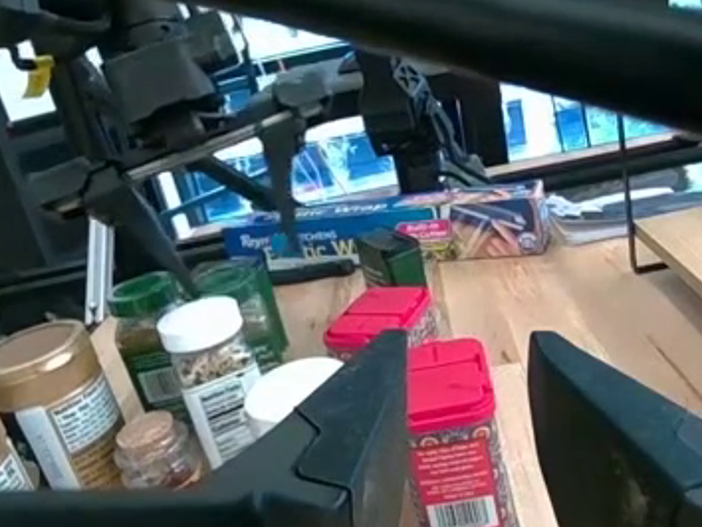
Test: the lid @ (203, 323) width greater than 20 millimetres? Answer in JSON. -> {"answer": true}
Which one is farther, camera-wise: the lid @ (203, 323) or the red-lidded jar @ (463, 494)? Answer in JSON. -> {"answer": "lid"}
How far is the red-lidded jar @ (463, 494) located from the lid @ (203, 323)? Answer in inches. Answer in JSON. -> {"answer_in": 6.4}
